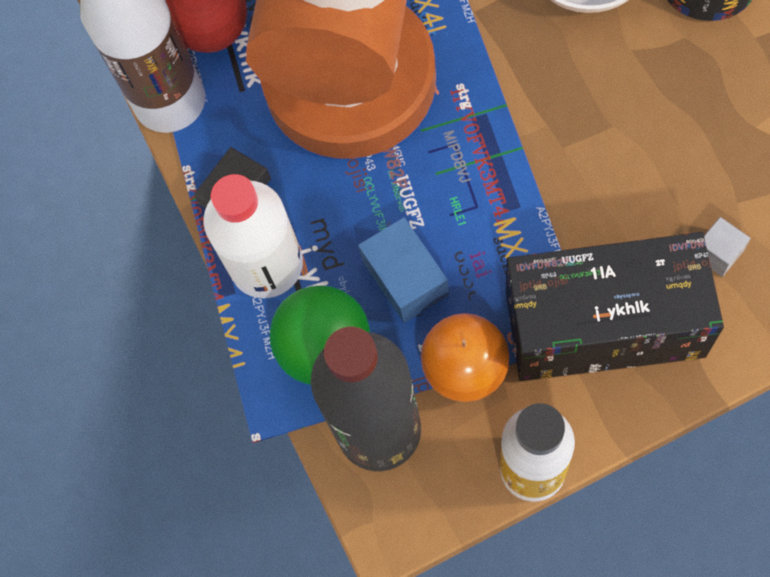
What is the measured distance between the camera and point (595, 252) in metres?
0.830

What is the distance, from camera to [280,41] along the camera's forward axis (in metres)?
0.815

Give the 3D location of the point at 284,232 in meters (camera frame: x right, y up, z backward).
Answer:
(-0.071, 0.040, -0.848)

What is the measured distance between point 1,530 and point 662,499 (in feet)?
2.816

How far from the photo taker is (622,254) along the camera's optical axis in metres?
0.828

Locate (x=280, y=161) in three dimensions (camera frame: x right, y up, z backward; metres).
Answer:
(-0.083, 0.101, -0.956)

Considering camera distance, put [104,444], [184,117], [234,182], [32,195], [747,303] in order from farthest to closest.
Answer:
[32,195] > [104,444] > [184,117] > [747,303] > [234,182]

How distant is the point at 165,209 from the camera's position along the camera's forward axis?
1.718 metres

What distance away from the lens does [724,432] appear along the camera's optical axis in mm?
1546

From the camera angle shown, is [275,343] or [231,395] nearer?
[275,343]

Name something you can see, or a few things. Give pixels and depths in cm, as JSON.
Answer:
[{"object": "box", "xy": [612, 306], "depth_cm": 81.5}, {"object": "ball", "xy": [310, 327], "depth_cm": 83.0}]

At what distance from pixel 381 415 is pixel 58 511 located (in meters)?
0.975

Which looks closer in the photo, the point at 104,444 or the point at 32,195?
the point at 104,444

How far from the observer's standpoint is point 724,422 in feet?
5.085

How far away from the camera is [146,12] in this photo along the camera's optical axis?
837 mm

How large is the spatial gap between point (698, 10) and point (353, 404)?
1.506 feet

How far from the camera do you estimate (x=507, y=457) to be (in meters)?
0.770

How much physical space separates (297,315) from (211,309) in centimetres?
84.4
